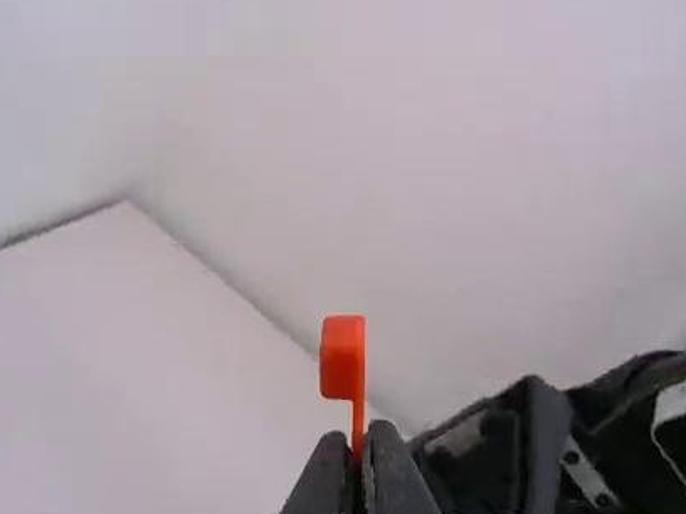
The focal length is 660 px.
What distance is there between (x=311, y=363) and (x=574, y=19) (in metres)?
0.625

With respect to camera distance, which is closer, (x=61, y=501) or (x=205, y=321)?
(x=61, y=501)

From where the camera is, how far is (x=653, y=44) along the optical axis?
0.823 meters

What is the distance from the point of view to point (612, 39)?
0.833 metres

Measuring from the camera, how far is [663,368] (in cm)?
30.3

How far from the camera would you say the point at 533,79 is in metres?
0.869

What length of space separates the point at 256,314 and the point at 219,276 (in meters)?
0.087

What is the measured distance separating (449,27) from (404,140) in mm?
166

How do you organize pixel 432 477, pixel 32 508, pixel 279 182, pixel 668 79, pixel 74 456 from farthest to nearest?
pixel 279 182 > pixel 668 79 > pixel 74 456 > pixel 32 508 > pixel 432 477

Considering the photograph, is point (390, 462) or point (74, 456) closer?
point (390, 462)

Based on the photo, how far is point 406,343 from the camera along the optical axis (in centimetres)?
102.0

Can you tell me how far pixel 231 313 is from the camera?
39.17 inches

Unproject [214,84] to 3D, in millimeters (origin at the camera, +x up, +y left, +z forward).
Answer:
(257, 192, 970)

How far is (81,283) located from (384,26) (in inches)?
20.59

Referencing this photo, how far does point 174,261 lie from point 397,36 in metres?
0.466

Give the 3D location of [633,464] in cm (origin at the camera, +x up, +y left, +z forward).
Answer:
(-8.2, -11.5, 26.1)

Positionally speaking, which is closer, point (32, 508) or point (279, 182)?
point (32, 508)

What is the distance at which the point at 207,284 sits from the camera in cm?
101.4

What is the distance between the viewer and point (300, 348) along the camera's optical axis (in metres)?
1.048

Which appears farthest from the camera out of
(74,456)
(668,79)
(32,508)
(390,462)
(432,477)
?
(668,79)

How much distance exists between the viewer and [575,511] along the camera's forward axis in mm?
252

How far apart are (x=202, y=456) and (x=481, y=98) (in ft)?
1.899

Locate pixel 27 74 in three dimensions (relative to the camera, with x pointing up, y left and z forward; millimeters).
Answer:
(169, 292, 602)
